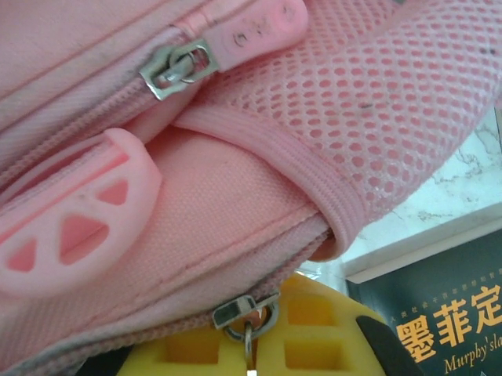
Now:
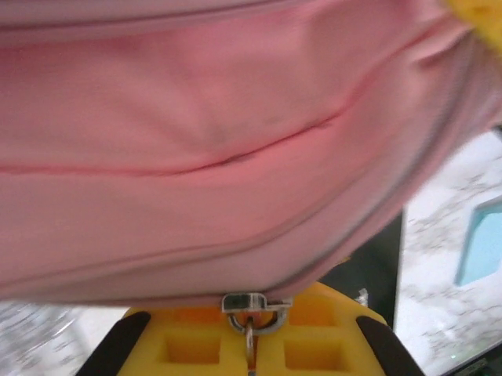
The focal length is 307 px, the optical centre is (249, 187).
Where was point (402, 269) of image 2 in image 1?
out of view
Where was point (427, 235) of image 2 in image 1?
out of view
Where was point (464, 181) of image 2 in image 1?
out of view
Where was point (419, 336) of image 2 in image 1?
out of view
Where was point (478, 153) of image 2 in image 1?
out of view
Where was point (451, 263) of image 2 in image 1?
out of view
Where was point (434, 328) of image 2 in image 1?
out of view
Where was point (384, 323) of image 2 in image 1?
on the gripper
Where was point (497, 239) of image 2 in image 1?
out of view
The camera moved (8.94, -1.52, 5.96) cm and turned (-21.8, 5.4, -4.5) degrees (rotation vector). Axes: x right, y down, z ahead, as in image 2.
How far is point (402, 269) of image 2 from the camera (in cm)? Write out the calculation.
Match in image 1: out of view, so can't triangulate
Depth ≈ 23.8 cm
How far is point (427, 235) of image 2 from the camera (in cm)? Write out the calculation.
Match in image 1: out of view, so can't triangulate
Depth ≈ 23.5 cm
